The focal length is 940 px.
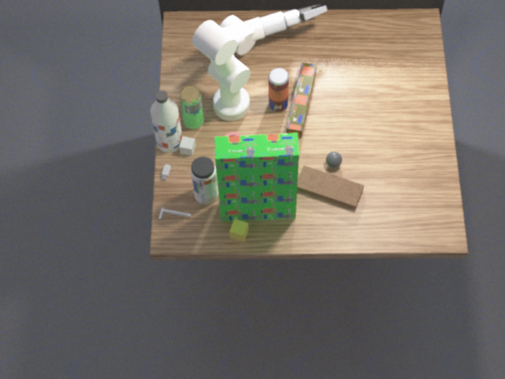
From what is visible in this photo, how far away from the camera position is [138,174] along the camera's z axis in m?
3.202

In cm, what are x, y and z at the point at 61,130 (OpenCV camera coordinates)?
(-66.5, -20.5, 329.2)

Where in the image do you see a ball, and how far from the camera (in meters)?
(334, 159), 2.420 meters

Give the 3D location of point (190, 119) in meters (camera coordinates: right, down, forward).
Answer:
(-0.162, -0.183, 2.472)

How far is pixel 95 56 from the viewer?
3442 millimetres

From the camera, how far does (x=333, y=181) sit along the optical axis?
2.411m

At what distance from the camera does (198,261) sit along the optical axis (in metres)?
3.045

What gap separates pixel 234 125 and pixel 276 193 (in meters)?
0.334

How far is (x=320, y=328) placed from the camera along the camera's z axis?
293.0 cm

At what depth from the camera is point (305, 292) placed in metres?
2.988

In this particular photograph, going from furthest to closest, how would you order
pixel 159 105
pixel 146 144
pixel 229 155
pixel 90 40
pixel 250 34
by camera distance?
pixel 90 40, pixel 146 144, pixel 250 34, pixel 159 105, pixel 229 155

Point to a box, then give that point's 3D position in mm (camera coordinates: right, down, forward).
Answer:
(301,99), at (131, -241, 2515)

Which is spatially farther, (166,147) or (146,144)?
(146,144)

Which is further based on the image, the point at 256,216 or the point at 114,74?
the point at 114,74

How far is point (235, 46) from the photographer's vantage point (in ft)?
7.417

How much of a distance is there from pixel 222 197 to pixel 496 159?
4.291 ft

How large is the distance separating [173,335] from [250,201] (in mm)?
798

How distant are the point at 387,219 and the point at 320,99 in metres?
0.398

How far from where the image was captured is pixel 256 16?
2.696 metres
